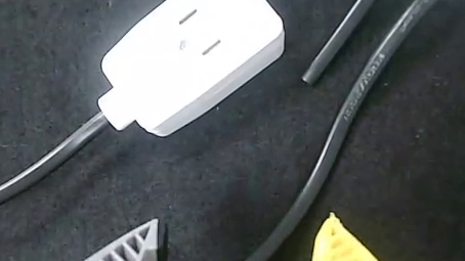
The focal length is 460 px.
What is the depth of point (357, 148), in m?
0.135
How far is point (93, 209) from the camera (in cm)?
15.4
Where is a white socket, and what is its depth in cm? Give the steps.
Position in the image: (192, 46)
Opposite edges: (150, 13), (219, 100)
Apparent span = √((219 - 150)² + (100 - 13)²) = 111 px
Actual span ≈ 3.2 cm
Distance from the camera = focal length × actual span / apparent span = 460 × 3.2 / 111 = 13.3 cm
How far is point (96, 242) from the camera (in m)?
0.152
